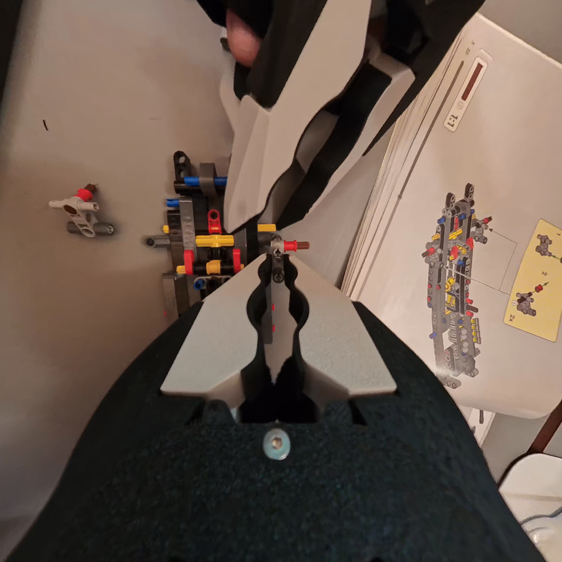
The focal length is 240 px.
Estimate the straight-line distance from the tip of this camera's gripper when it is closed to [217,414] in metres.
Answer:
0.11

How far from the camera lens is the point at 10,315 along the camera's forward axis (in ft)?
0.50

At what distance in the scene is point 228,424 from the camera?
56 millimetres

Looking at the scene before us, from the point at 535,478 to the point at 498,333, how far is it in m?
0.21

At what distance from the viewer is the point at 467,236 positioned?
0.18 meters

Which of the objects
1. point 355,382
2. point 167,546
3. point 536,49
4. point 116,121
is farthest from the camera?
point 536,49

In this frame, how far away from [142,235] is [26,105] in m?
0.09

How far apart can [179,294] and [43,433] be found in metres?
0.14

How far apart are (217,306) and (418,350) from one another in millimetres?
167

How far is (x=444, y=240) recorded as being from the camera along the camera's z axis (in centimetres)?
18.3

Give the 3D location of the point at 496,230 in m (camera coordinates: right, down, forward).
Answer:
(0.172, -0.040, 0.188)

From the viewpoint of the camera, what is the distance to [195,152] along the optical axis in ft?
0.49

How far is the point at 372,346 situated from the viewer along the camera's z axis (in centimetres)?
7.6

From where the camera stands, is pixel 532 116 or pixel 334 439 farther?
pixel 532 116

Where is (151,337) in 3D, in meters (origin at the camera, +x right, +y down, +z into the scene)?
(-0.093, 0.040, 0.169)

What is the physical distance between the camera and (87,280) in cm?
15.6

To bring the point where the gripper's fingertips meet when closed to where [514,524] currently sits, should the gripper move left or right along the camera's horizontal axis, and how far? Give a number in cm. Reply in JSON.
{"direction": "right", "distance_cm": 4.3}

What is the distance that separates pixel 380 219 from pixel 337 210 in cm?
3.3

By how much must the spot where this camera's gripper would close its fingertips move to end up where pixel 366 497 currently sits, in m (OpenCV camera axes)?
(0.016, 0.054, -0.110)

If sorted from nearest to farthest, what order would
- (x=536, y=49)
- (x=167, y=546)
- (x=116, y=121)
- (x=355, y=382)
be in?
1. (x=167, y=546)
2. (x=355, y=382)
3. (x=116, y=121)
4. (x=536, y=49)

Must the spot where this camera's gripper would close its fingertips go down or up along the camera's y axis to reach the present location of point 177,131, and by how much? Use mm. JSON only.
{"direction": "up", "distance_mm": 78}

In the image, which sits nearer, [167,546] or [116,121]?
[167,546]

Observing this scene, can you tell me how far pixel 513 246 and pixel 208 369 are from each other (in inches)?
9.82

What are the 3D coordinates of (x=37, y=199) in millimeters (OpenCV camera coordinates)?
(-148, -49, 143)

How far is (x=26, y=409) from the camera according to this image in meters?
0.17

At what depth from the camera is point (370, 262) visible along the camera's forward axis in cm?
17.6
